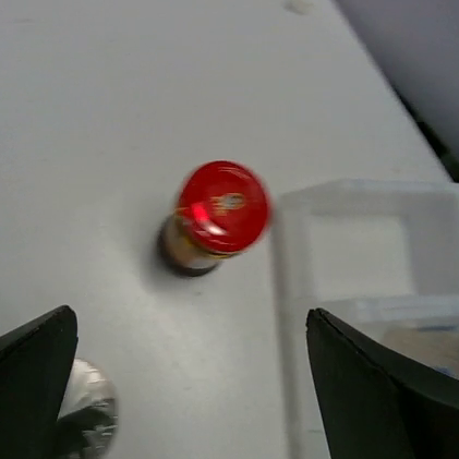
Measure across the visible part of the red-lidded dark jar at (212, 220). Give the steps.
Physical size ≈ 6.1 cm
Edge pixels: (176, 201), (254, 242)
Size in pixels = √((254 − 176)² + (242 − 201)²) = 88 px
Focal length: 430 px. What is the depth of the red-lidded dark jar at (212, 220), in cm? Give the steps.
Distance from the camera = focal length × physical size ÷ size in pixels = 430 × 6.1 ÷ 88 = 29.8 cm
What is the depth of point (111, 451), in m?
0.374
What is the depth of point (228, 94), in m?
0.463
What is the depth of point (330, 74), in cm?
50.2
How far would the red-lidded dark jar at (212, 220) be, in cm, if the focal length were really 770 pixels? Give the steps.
Distance from the camera = focal length × physical size ÷ size in pixels = 770 × 6.1 ÷ 88 = 53.4 cm
